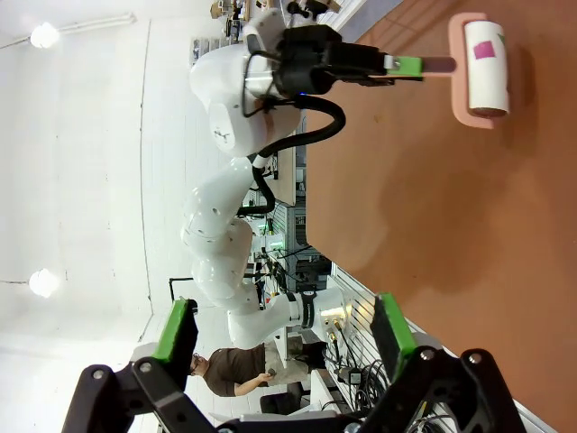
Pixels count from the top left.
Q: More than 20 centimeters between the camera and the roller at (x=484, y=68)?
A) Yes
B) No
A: A
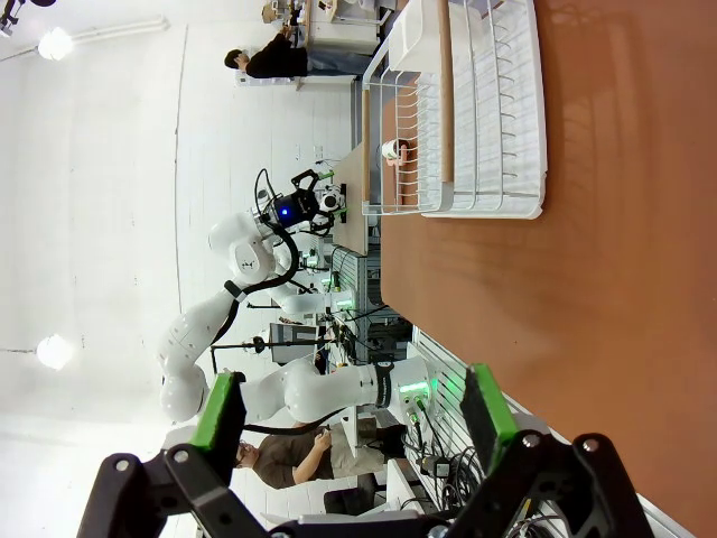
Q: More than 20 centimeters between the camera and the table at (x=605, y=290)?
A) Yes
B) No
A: A
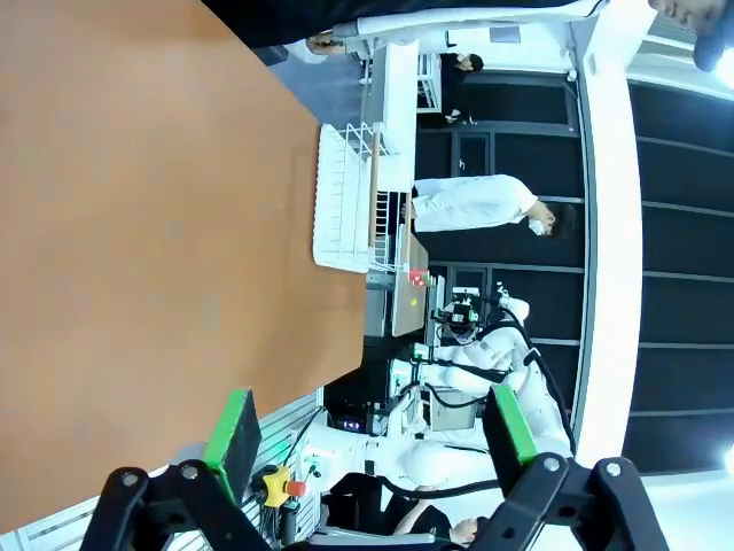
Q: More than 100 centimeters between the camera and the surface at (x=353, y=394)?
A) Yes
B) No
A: A
